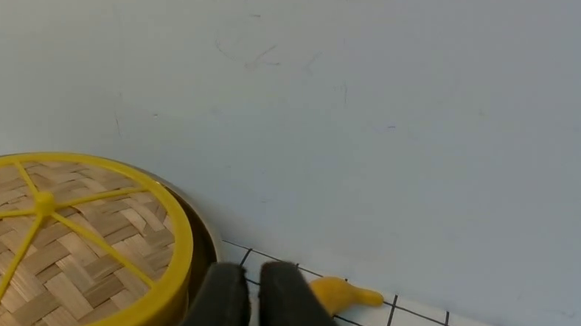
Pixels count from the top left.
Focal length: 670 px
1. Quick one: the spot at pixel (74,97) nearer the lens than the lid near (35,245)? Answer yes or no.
no
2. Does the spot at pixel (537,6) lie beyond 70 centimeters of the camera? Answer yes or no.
no
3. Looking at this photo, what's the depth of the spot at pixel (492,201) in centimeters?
58.6 centimeters
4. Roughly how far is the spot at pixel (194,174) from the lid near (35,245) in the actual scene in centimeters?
21.1 centimeters
